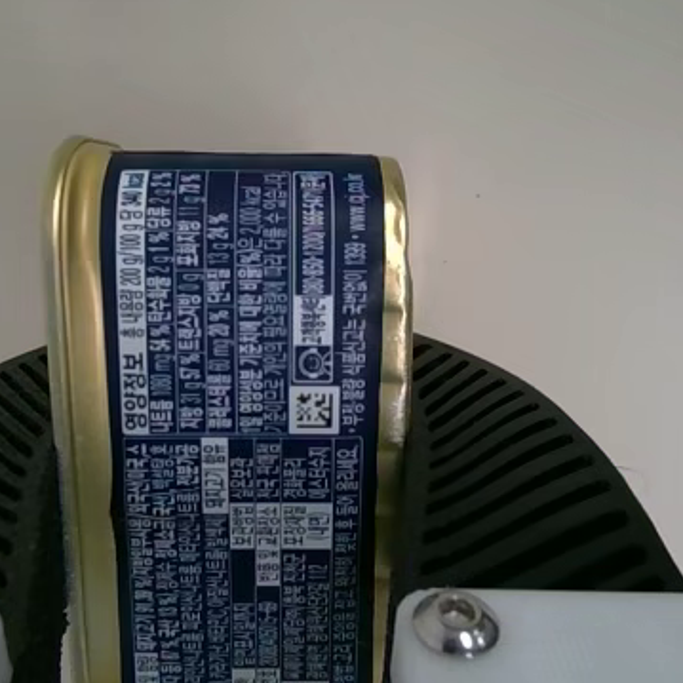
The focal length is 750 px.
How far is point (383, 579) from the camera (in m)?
0.104
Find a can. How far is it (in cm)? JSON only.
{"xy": [229, 290], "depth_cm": 9.7}
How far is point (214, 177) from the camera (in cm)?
9.6
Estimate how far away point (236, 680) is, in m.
0.107
